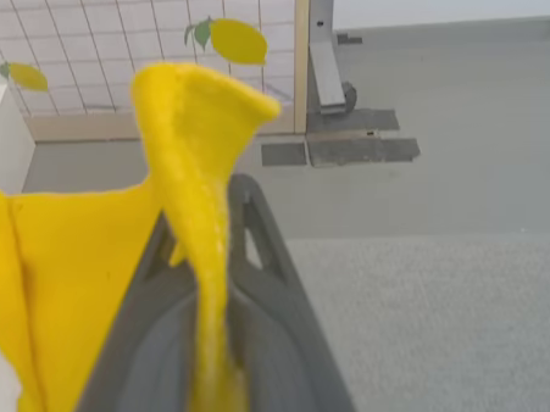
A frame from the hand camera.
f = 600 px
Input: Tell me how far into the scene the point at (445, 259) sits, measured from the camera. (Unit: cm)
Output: 46.2 centimetres
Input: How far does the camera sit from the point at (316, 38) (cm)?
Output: 96.4 centimetres
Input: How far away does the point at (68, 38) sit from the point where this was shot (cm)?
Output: 81.9 centimetres
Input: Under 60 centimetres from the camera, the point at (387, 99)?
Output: nope
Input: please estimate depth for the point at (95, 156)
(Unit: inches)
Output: 38.7 inches
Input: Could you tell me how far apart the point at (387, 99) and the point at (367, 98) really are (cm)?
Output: 3.2 centimetres
